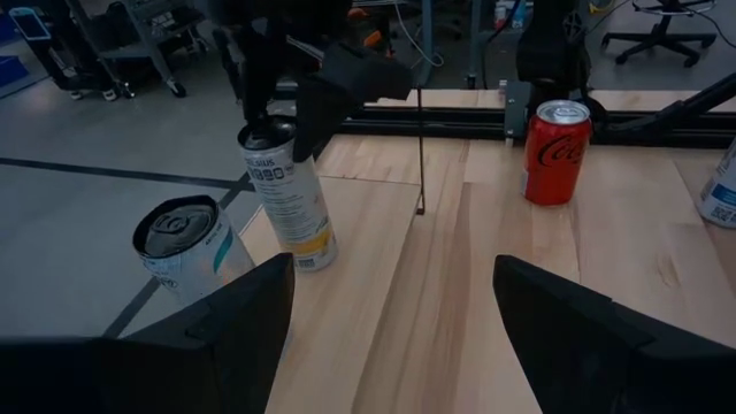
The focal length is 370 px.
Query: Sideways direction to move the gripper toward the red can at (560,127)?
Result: right
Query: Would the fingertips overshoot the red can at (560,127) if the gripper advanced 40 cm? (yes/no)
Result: yes
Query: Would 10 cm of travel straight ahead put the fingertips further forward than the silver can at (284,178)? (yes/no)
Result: no
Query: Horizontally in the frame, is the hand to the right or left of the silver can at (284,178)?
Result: right
